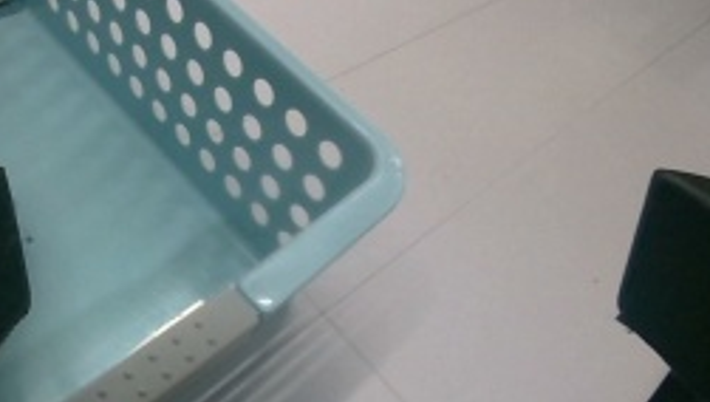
The distance of the surface at (74, 400) from the surface at (176, 131) is about 5.7 inches.
The range from the camera to the surface at (609, 278) is 11.5 inches.
Measured from the camera, the surface at (74, 400) is 4.2 inches away.
